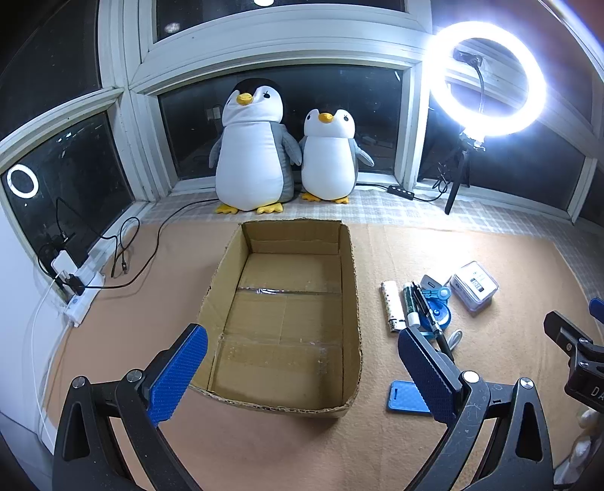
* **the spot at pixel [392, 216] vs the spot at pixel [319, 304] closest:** spot at pixel [319, 304]
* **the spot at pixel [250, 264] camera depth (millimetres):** 369
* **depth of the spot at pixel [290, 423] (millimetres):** 202
